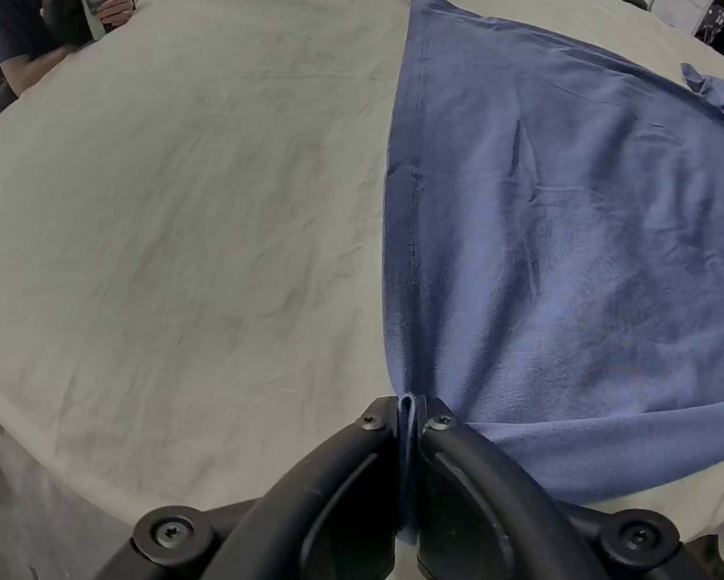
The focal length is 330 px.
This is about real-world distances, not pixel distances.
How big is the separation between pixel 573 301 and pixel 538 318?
0.072 feet

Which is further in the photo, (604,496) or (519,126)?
(519,126)

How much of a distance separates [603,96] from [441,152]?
204mm

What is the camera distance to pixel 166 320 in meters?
0.148

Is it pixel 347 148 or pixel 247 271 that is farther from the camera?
pixel 347 148

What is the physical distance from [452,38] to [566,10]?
1.131ft

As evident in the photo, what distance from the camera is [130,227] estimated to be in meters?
0.172

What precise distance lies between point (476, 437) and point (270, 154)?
18.6cm

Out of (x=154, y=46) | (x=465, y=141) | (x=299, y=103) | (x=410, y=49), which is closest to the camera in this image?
(x=465, y=141)

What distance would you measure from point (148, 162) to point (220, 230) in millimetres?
101

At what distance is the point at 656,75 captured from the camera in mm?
235

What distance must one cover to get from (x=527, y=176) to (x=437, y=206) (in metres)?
0.064

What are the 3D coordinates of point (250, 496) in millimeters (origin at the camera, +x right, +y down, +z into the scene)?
(-49, 87, 118)

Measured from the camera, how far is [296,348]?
14.2 cm

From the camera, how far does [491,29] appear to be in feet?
0.868

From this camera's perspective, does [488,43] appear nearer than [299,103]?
No

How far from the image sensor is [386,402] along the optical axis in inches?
4.17

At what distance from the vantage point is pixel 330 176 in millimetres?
178

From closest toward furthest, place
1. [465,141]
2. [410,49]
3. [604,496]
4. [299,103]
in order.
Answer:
[604,496] → [465,141] → [299,103] → [410,49]

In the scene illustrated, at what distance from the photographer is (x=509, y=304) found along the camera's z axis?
141mm

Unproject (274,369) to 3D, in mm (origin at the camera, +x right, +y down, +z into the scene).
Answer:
(-38, 35, 138)

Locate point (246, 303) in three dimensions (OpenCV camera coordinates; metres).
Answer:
(-0.055, 0.007, 0.150)

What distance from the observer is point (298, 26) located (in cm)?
27.0
